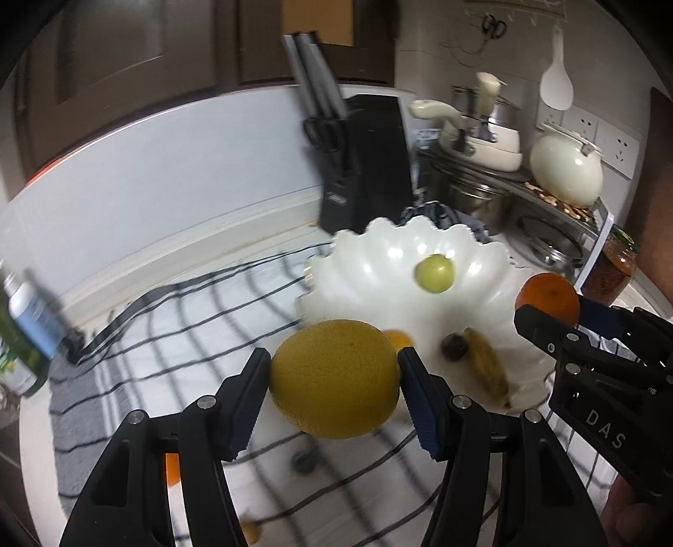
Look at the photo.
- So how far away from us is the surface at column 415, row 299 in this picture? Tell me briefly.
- The surface at column 415, row 299 has a depth from the camera of 12 inches.
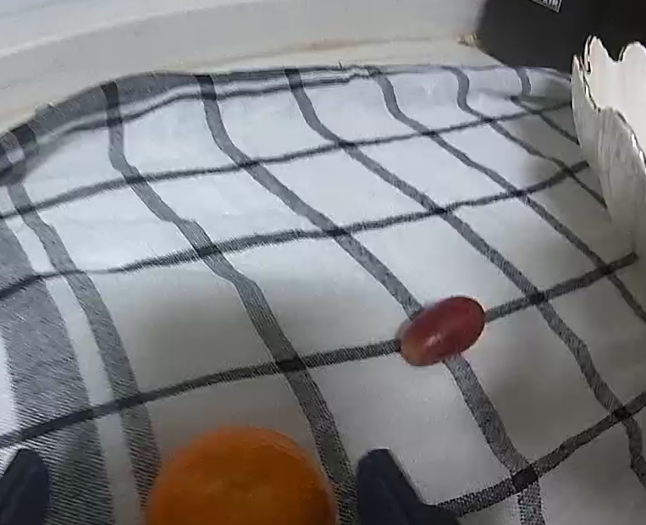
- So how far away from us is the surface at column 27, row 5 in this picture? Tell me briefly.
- The surface at column 27, row 5 has a depth from the camera of 10 inches.
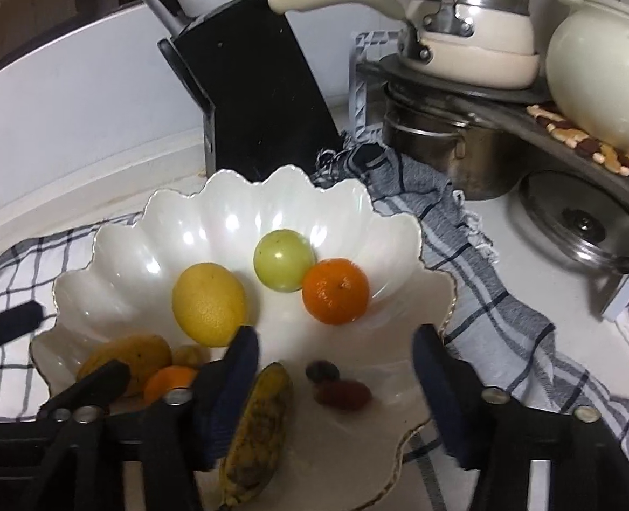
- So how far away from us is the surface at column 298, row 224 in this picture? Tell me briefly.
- The surface at column 298, row 224 has a depth from the camera of 11 inches.
